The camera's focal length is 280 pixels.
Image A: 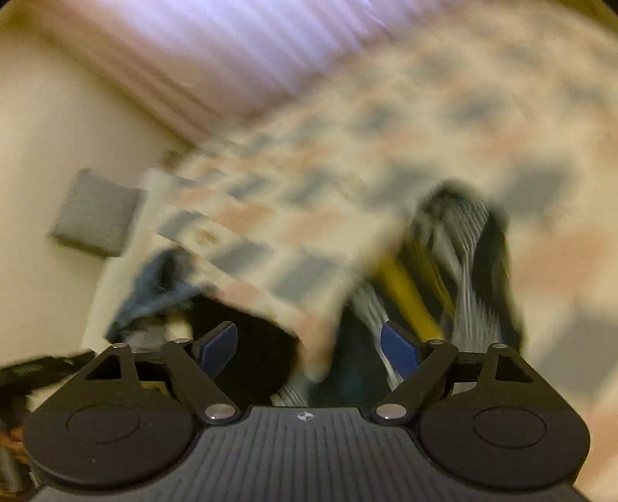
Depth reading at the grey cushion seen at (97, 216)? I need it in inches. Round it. approximately 43 inches
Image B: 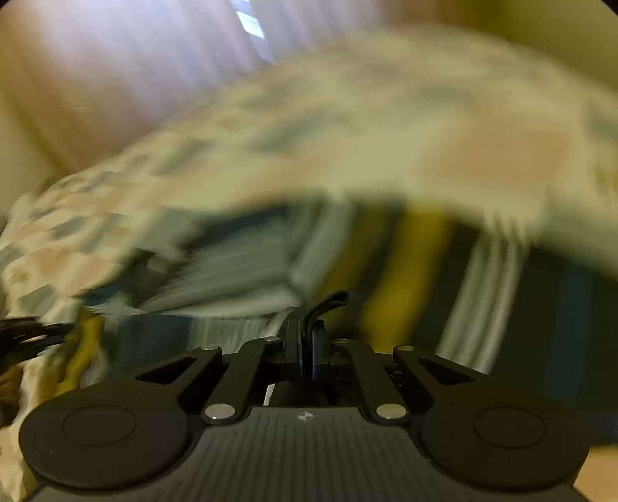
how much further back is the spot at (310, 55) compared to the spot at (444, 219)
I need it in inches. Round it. approximately 36 inches
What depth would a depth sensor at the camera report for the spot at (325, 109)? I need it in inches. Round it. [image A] approximately 35 inches
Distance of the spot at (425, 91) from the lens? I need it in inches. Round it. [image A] approximately 25 inches
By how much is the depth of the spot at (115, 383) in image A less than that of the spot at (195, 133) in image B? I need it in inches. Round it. 29 inches
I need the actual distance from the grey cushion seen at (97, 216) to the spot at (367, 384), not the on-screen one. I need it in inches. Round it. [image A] approximately 52 inches
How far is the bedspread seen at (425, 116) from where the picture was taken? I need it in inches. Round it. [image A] approximately 23 inches
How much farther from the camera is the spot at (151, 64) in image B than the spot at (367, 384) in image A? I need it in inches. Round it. 28 inches
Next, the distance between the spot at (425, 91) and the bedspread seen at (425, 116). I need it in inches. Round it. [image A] approximately 5 inches
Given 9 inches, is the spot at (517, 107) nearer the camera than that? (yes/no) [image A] no
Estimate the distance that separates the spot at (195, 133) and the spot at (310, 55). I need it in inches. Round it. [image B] approximately 31 inches
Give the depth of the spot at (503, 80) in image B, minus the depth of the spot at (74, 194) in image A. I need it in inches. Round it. -27 inches
